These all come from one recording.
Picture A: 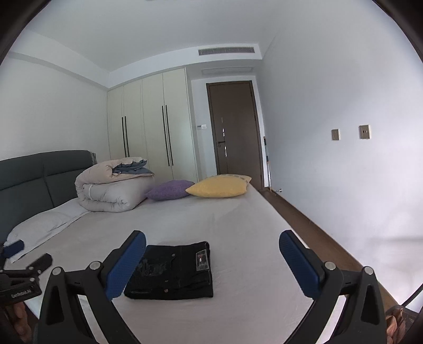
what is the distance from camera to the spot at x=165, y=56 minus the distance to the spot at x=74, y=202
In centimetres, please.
110

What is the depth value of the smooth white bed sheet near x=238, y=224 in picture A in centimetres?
69

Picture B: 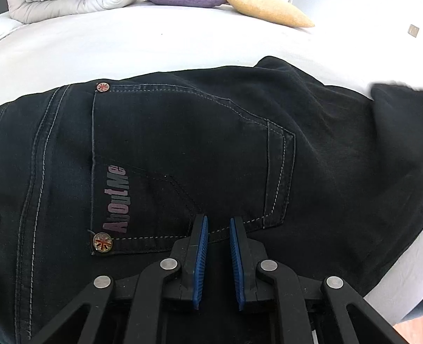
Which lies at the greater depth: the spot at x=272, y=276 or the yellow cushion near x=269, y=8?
yellow cushion near x=269, y=8

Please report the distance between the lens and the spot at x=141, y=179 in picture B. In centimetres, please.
14

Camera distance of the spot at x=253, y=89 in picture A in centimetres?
292

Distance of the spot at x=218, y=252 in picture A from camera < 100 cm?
yes

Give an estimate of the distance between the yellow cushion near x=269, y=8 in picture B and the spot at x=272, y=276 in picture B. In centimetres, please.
104

